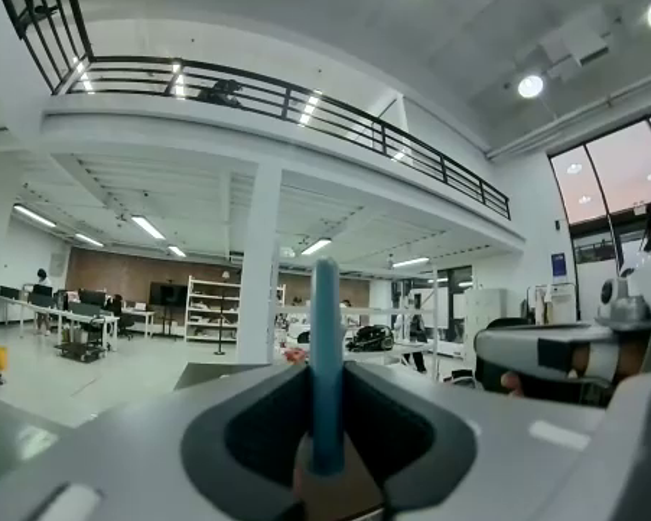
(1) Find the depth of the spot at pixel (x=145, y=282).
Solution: around 5245 mm
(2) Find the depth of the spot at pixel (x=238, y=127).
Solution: around 1602 mm
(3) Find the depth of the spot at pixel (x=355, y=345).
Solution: around 2054 mm
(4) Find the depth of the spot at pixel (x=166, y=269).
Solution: around 5568 mm
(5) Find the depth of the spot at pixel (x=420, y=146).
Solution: around 2958 mm
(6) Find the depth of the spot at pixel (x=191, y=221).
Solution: around 3746 mm
